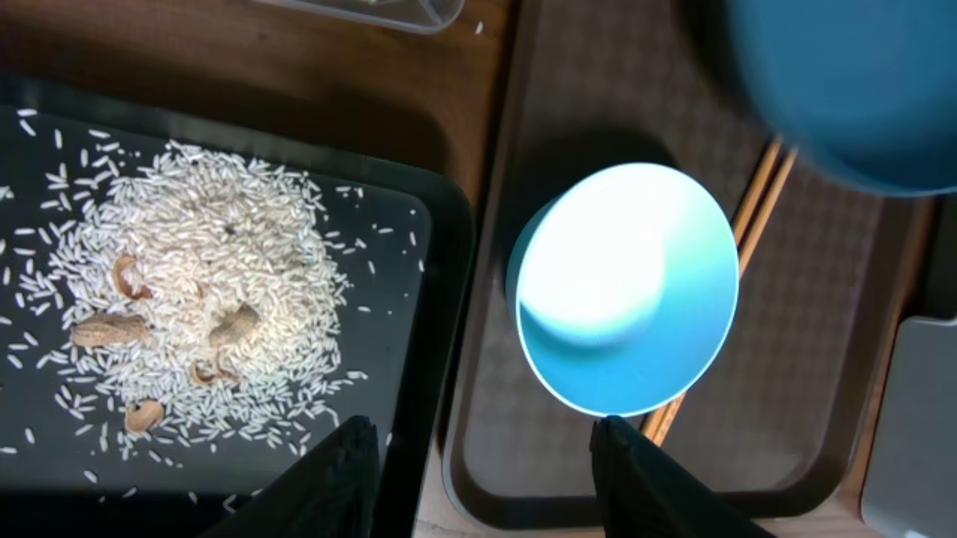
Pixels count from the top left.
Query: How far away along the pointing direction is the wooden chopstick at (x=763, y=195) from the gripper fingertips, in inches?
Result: Estimated 8.5 in.
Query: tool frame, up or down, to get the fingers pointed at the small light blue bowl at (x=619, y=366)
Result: It's down.
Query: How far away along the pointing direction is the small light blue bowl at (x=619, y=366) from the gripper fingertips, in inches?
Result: Estimated 5.5 in.
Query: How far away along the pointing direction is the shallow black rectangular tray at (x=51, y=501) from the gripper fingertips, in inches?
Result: Estimated 2.7 in.
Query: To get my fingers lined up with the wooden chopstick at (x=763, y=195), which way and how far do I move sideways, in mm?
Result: Close to 172 mm right.
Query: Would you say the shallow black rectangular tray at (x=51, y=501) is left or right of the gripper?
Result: Should be left.
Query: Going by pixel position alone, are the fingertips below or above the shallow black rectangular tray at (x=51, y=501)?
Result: The fingertips appear above the shallow black rectangular tray at (x=51, y=501) in the frame.
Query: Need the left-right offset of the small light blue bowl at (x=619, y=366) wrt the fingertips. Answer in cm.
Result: That's 7.4 cm right.
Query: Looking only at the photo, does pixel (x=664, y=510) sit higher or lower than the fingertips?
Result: Pixel (x=664, y=510) is lower in the photo.
